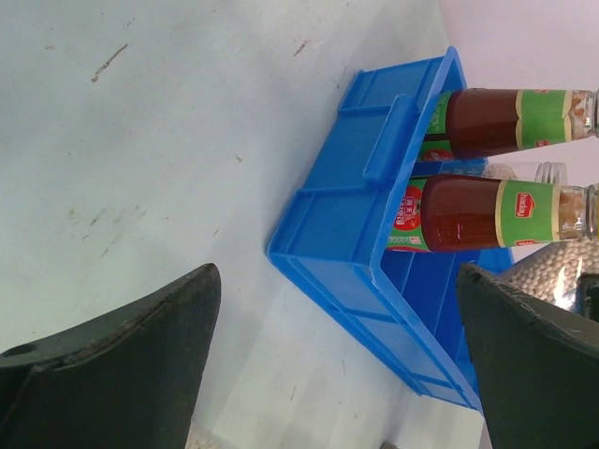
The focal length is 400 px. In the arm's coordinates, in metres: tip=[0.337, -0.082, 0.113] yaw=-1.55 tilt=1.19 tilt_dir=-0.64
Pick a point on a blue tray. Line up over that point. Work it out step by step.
Blue tray: at (385, 290)
Going straight down, the gripper lands at: (169, 255)
Offset right in the image ~ 0.078 m
Offset up in the image ~ -0.023 m
Image right, in the arm's axes = (cos(yaw), sin(yaw)) = (cos(-1.55), sin(-1.55)) = (0.021, -1.000)
Image up, in the arm's axes = (-sin(yaw), cos(yaw)) = (1.000, 0.021)
Move = offset right * image right + offset up * image up = 0.078 * (0.021, -1.000) + (-0.023) * (1.000, 0.021) = (-0.021, -0.078) m
Goal = tip + move = (0.337, -0.082) + (-0.021, -0.078) = (0.316, -0.160) m
Length of the move = sqrt((-0.021)**2 + (-0.078)**2) = 0.081 m
Already lined up (within 0.02 m)? 0.081 >= 0.02, so no
